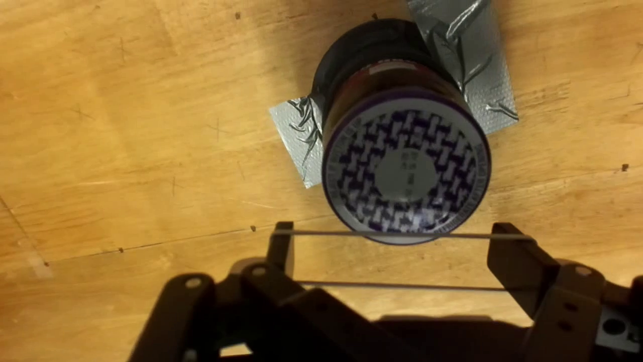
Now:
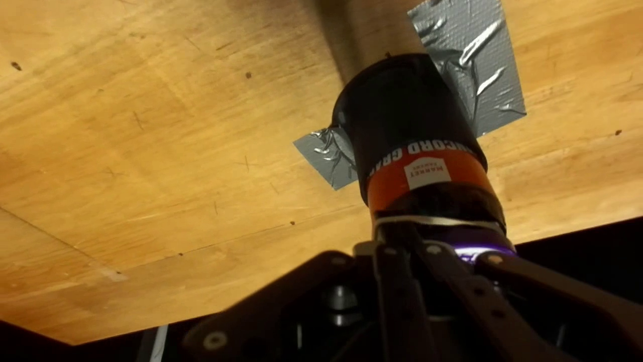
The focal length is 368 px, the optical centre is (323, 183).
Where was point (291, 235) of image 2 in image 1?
[249, 247]
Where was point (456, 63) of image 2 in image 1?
[442, 36]
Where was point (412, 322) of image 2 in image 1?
on the gripper
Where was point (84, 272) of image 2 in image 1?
[9, 253]
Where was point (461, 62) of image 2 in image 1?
[447, 36]
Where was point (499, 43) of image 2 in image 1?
[486, 22]
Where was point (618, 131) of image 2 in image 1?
[624, 166]
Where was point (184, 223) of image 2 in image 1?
[136, 201]
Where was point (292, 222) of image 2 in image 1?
[253, 227]
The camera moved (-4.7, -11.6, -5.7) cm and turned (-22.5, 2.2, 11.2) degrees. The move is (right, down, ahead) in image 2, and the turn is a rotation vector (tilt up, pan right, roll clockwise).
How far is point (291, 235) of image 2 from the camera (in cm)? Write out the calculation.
In image 1: (249, 247)
Lens distortion: small
Corrected for the turn = (249, 247) rotated by (22.5, -2.2, -11.2) degrees = (234, 116)
Shift in y = 116 − 235 = -119 px
Pixels from centre = 116 − 183 = -67 px
Depth = (focal length × move down − pixels from centre × move ahead) / shift = (368 × (-11.6) − (-67) × (-5.7)) / (-119) = (-4268.8 − 381.9) / (-119) = -4650.7 / (-119) = 39.1 cm
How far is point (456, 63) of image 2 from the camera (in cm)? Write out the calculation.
In image 1: (442, 36)
Lens distortion: small
Corrected for the turn = (442, 36) rotated by (22.5, -2.2, -11.2) degrees = (404, -200)
Shift in y = -200 − 63 = -263 px
Pixels from centre = -200 − 183 = -383 px
Depth = (focal length × move down − pixels from centre × move ahead) / shift = (368 × (-11.6) − (-383) × (-5.7)) / (-263) = (-4268.8 − 2183.1) / (-263) = -6451.9 / (-263) = 24.5 cm
